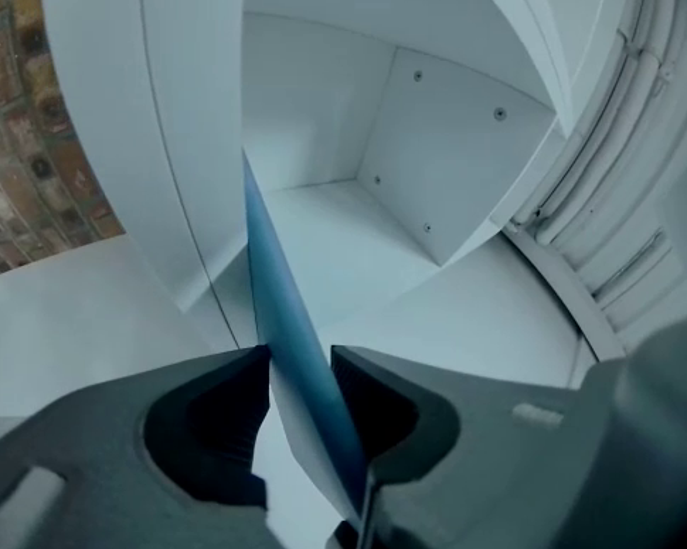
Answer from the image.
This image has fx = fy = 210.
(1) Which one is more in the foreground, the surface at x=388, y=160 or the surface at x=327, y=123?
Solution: The surface at x=327, y=123 is the nearer one.
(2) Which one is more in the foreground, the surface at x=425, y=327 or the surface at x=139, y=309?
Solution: The surface at x=139, y=309 is the nearer one.
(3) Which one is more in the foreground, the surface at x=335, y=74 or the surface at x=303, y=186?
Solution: The surface at x=335, y=74 is the nearer one.
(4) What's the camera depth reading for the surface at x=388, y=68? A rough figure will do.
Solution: That's 243 mm.
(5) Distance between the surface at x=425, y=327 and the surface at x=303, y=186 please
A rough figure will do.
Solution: Around 547 mm.
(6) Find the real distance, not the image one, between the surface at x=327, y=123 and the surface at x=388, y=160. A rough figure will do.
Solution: My estimate is 120 mm.
